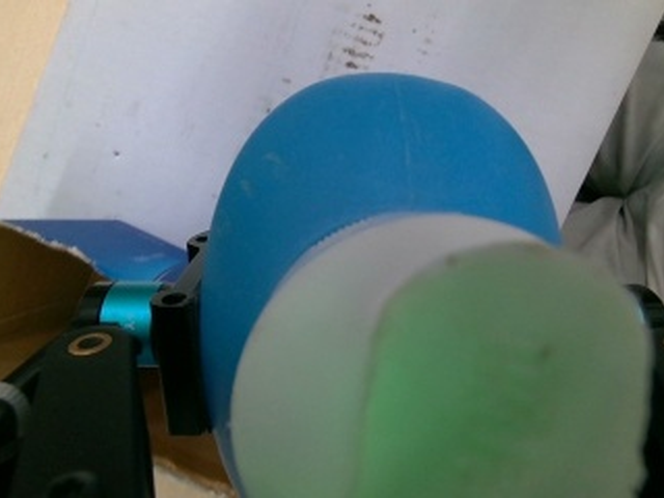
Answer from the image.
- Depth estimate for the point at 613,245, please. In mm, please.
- 545 mm
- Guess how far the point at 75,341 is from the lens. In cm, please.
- 7.7 cm
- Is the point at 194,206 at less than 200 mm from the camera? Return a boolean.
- false
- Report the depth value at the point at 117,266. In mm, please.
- 282 mm
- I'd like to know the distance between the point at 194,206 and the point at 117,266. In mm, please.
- 151 mm
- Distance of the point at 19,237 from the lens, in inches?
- 11.7 in
